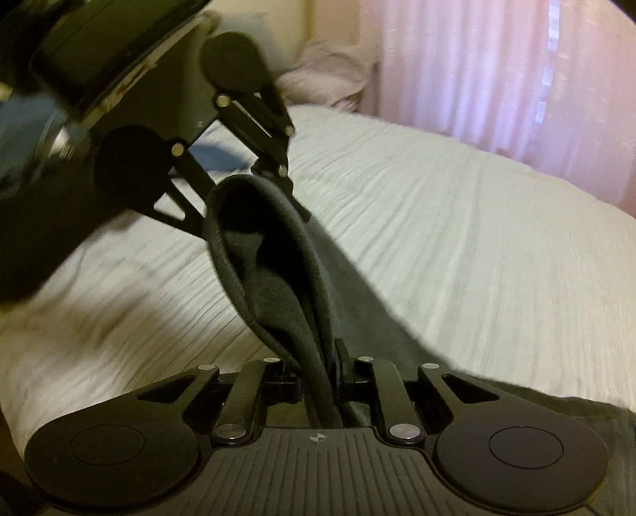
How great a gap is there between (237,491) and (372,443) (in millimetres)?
29

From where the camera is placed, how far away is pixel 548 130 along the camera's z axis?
3.275 feet

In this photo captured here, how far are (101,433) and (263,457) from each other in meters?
0.039

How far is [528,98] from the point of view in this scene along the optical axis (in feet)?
3.174

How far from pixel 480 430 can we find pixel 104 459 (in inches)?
3.20

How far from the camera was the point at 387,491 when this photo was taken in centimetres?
4.1

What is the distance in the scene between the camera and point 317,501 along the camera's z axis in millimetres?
40

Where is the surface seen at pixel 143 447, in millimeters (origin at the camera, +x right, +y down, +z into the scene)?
(-36, 35, 47)

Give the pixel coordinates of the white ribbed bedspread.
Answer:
(456, 222)

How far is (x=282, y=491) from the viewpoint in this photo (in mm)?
42

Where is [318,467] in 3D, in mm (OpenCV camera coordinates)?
(1, 35, 48)

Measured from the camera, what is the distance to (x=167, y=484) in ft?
0.128

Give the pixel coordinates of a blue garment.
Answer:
(216, 157)

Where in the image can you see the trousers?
(278, 278)

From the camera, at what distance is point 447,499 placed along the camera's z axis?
0.122 feet

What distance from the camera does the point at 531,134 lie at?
42.09 inches

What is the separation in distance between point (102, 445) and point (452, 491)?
7.1cm
